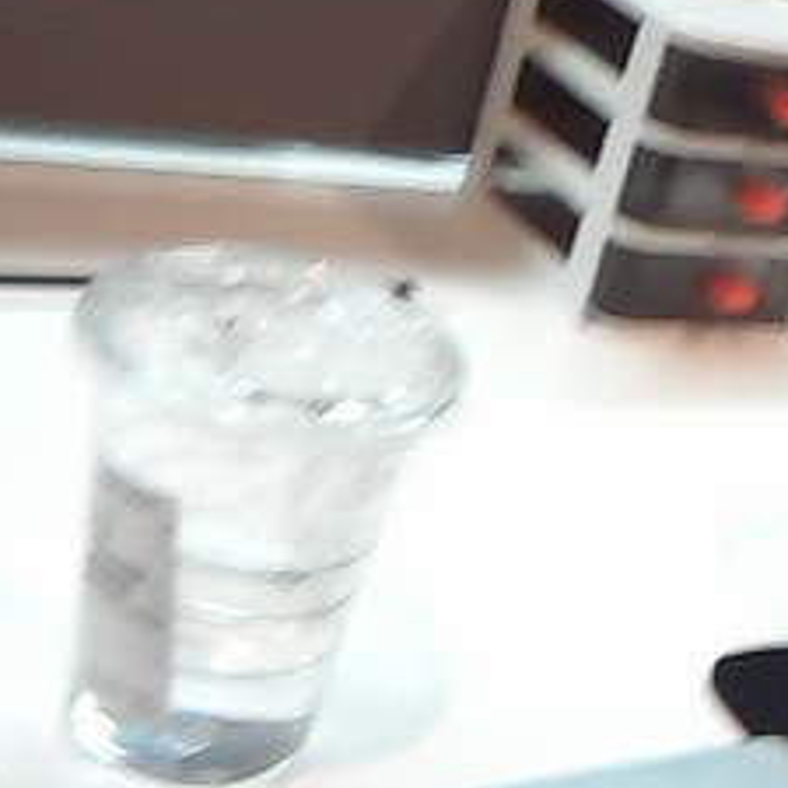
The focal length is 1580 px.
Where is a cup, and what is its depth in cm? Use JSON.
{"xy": [271, 379], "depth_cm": 36.9}
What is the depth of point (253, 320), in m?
0.389
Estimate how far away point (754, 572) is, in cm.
58.9
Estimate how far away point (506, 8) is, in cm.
84.0
